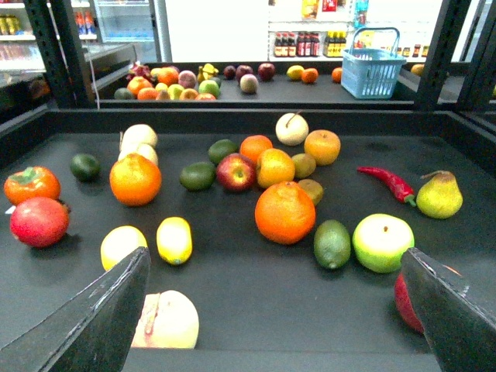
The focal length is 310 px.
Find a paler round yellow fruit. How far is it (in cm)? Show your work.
Position in the image: (121, 246)
Edges: (100, 255), (140, 232)
Size in the image = sqrt((140 - 100)^2 + (255 - 232)^2) = 46 px
True size ≈ 6.6 cm
Depth = focal length * true size / size in the image = 310 * 6.6 / 46 = 44.5 cm
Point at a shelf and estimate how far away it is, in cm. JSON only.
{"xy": [311, 311], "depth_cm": 42.4}
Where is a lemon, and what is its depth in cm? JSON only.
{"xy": [175, 239], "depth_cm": 48.4}
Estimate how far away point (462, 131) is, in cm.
85.0
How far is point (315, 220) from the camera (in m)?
0.592
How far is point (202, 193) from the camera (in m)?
0.684
